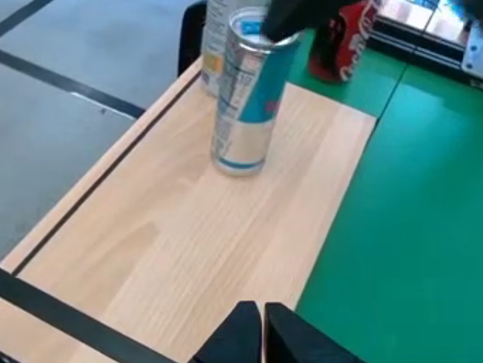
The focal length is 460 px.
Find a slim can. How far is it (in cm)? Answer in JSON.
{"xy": [245, 95], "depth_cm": 37.0}
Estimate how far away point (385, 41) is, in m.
0.689
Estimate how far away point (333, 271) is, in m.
0.443
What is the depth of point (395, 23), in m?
0.724
